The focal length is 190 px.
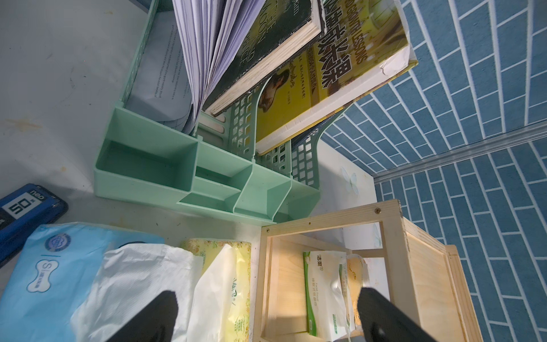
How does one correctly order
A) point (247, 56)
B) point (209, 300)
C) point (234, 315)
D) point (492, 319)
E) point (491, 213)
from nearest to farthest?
point (209, 300) → point (234, 315) → point (247, 56) → point (492, 319) → point (491, 213)

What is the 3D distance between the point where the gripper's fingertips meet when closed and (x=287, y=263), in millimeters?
284

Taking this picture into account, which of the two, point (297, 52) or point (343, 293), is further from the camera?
point (343, 293)

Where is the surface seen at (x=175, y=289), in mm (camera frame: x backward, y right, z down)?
(-186, -89, 96)

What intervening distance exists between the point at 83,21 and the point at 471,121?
2.949 ft

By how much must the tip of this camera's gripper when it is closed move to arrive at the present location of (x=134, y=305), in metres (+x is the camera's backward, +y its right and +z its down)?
(-0.067, -0.113, 0.046)

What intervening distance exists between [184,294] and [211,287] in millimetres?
44

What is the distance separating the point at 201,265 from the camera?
0.748ft

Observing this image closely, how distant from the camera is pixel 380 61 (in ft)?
0.71

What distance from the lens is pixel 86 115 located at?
0.24m

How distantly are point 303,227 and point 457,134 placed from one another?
67.8cm

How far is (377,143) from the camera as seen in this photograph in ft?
2.22

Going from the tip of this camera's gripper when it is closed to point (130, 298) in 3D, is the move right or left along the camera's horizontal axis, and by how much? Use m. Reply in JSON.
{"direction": "left", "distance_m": 0.118}

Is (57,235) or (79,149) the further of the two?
(79,149)

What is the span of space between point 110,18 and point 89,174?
231mm

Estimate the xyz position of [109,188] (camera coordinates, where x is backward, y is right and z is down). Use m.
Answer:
(-0.199, -0.164, 0.005)

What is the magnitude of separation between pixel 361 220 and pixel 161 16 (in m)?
0.43

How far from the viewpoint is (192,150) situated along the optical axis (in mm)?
236

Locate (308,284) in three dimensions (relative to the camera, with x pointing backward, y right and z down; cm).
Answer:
(-36.1, 7.7, 17.8)

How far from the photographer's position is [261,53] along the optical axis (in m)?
0.26

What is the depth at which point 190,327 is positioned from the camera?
7.52 inches

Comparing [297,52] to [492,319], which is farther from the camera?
[492,319]

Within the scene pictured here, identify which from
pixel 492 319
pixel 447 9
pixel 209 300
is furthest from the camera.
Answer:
pixel 492 319

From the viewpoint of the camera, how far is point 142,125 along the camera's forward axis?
206 mm

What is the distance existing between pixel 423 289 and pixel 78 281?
37.5 cm

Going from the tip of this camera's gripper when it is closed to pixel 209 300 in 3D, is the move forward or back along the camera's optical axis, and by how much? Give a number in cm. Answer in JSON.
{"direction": "forward", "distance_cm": 13.1}

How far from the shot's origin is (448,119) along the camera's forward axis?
1.831 ft
